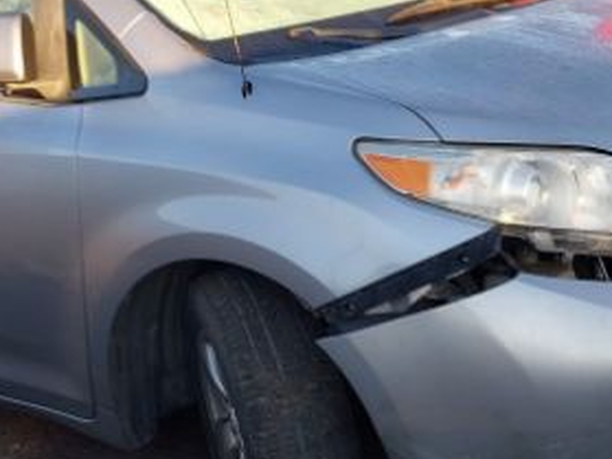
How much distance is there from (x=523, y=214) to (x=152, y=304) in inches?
40.0

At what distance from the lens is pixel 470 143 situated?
2.47 m

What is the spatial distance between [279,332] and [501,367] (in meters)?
0.55

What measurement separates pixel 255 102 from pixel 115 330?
2.34ft

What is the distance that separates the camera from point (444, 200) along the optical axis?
8.00ft

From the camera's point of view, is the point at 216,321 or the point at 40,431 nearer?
the point at 216,321

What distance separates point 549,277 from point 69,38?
4.49 feet

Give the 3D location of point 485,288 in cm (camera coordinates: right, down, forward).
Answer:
(35, 12, 238)

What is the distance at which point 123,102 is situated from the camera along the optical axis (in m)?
2.90

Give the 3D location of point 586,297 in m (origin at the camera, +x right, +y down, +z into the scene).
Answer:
(0.54, 0.13, 2.35)

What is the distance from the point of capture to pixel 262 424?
8.75 ft

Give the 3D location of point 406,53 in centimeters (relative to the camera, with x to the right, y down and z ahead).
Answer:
(23, -40, 284)

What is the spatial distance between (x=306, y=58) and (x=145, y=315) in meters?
0.75

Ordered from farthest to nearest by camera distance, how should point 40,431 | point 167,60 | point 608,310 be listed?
point 40,431 → point 167,60 → point 608,310

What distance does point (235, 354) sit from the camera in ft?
8.86

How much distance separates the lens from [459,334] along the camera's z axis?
2365 millimetres

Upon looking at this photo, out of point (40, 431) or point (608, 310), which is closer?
point (608, 310)

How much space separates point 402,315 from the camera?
7.95ft

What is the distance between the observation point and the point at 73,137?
2.96 meters

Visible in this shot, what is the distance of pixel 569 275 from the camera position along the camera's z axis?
2.39 metres

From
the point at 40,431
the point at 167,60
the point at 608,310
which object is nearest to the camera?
the point at 608,310

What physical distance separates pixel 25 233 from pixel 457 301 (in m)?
1.26

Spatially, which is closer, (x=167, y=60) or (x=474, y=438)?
(x=474, y=438)
